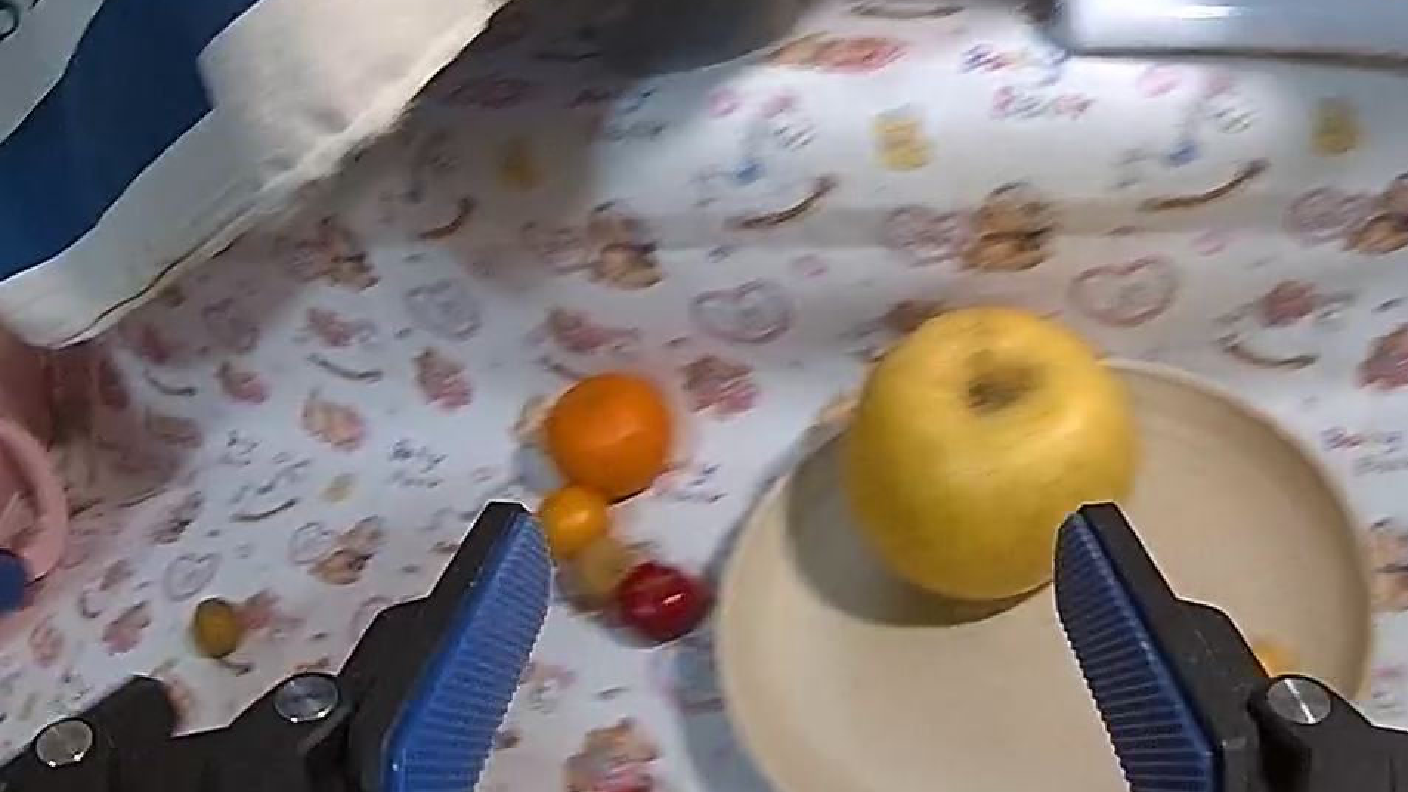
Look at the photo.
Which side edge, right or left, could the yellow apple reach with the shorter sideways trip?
Right.
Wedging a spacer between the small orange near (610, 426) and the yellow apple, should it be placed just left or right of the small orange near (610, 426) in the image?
Right.
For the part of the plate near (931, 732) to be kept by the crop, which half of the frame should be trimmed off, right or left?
Left.
